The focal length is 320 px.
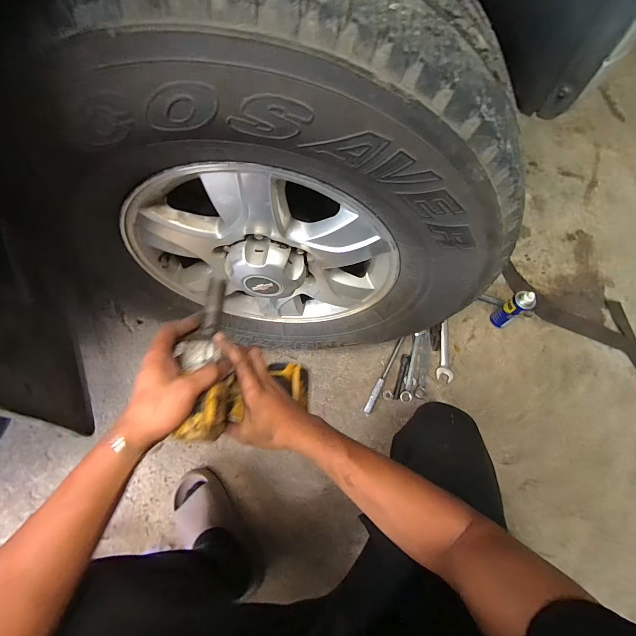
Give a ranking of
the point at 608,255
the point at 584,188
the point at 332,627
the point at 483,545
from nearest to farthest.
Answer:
the point at 483,545 → the point at 332,627 → the point at 608,255 → the point at 584,188

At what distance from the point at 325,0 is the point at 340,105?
0.190ft

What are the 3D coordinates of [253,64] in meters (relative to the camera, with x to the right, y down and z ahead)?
(-0.045, -0.179, 0.223)

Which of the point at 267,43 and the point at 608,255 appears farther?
the point at 608,255

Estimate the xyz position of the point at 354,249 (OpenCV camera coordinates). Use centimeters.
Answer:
(5.2, -9.9, 45.5)

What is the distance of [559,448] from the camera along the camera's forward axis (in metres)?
0.811

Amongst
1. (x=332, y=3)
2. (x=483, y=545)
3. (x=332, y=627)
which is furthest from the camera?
(x=332, y=627)

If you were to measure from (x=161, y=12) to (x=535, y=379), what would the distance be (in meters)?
1.033

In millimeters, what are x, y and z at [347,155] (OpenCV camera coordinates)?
(26, -142, 278)

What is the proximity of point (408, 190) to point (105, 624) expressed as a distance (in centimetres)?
50.2

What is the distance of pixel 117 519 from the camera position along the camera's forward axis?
757 mm

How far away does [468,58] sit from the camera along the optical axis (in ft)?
0.807

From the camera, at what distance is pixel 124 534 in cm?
74.6

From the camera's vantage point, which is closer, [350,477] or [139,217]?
[350,477]

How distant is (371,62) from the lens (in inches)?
8.84

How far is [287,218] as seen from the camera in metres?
0.432

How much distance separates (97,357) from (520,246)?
4.413 ft

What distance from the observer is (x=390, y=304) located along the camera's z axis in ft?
1.945

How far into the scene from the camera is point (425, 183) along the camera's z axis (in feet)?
0.995

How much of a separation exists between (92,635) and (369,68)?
1.729 ft

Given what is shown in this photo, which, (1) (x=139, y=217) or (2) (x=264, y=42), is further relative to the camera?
(1) (x=139, y=217)

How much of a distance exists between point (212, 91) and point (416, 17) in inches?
6.16

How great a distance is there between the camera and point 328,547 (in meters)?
0.744
